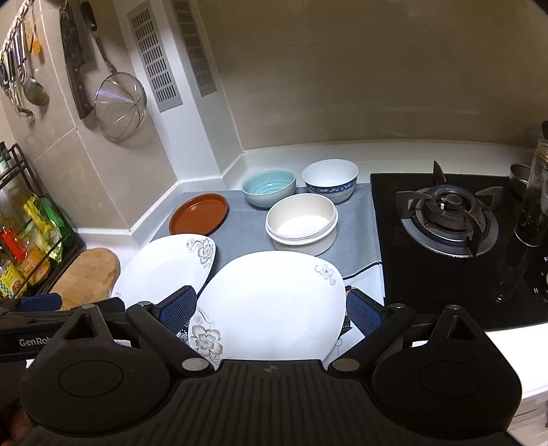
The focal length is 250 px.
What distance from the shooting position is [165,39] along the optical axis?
442mm

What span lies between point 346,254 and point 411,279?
11.3 centimetres

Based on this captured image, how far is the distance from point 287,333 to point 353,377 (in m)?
0.280

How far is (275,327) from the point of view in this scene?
32.7 cm

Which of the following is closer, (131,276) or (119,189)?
(131,276)

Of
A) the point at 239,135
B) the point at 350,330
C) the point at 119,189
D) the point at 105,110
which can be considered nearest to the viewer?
the point at 350,330

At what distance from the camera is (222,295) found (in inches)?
14.90

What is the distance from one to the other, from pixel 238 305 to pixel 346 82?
557mm

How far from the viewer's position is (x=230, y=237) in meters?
0.514

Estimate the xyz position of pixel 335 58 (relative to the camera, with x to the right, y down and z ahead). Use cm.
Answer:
(16.0, -41.4, 50.9)

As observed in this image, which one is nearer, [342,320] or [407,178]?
[342,320]

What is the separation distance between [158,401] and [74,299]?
0.615m

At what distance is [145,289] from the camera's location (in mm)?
444

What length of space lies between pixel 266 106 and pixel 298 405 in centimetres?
70.6

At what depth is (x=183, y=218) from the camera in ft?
1.992

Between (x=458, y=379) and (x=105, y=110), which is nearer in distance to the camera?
(x=458, y=379)

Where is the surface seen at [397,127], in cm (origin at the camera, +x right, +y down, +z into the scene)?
(33.0, -26.6, 56.9)

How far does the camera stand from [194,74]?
20.57 inches

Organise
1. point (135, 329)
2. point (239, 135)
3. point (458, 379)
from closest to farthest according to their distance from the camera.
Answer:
point (458, 379), point (135, 329), point (239, 135)

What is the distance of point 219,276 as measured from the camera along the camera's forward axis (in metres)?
0.395

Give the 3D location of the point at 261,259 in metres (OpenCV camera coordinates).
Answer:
(-0.013, 0.047, 0.406)

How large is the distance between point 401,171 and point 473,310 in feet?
1.333

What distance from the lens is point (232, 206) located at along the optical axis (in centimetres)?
60.7
